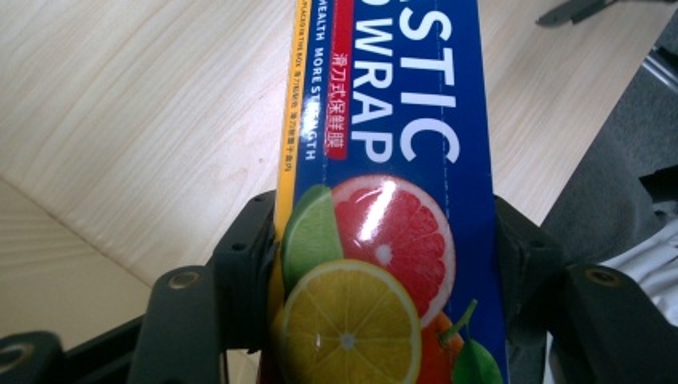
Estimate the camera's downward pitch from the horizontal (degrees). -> about 81°
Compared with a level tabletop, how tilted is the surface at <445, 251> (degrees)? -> about 15°
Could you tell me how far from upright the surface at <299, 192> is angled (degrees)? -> about 64°
